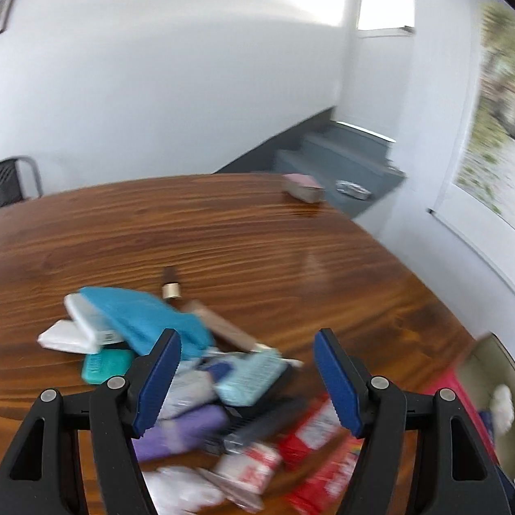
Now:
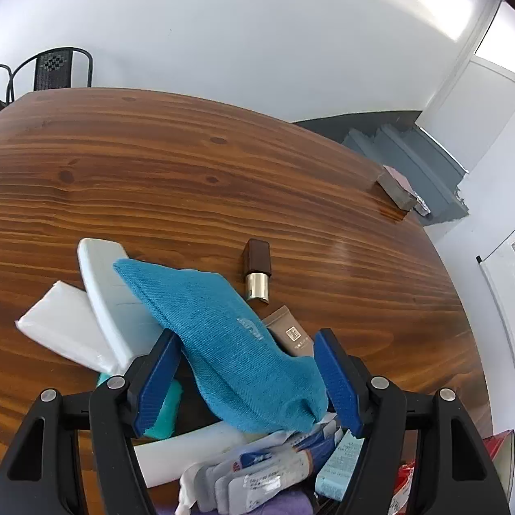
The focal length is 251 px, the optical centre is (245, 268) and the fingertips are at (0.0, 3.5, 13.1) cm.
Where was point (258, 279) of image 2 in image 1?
[170, 287]
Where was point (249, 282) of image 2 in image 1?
[164, 290]
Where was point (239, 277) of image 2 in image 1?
[160, 291]
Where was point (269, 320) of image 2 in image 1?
[186, 308]
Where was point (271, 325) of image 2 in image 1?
[185, 311]
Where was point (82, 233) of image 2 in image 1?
[66, 294]
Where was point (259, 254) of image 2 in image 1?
[169, 273]
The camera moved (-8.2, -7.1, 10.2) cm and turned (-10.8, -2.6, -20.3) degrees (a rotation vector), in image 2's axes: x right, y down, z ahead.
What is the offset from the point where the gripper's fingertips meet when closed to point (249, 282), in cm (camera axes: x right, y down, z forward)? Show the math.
In image 1: (164, 290)
Lens distortion: too large to triangulate
Depth ≈ 19.9 cm
Right of the camera = (x - centre x) * depth / focal length = (249 - 245) * 19.9 / 251 = 0.3 cm
Down from the camera = (y - centre y) * depth / focal length = (282 - 268) * 19.9 / 251 = 1.1 cm
From the fingertips = (right, down, depth) - fingertips = (0.3, 1.1, 19.9) - (0.0, 3.5, 13.1) = (0.3, -2.4, 6.8) cm
Would closing now pinch that exact spot? no
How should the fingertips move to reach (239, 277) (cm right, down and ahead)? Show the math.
In image 1: (160, 291)
Lens distortion: too large to triangulate
Depth ≈ 21.3 cm
Right of the camera = (x - centre x) * depth / focal length = (239 - 245) * 21.3 / 251 = -0.5 cm
Down from the camera = (y - centre y) * depth / focal length = (277 - 268) * 21.3 / 251 = 0.8 cm
From the fingertips = (right, down, depth) - fingertips = (-0.5, 0.8, 21.3) - (0.0, 3.5, 13.1) = (-0.5, -2.7, 8.2) cm
Would closing now pinch that exact spot? no
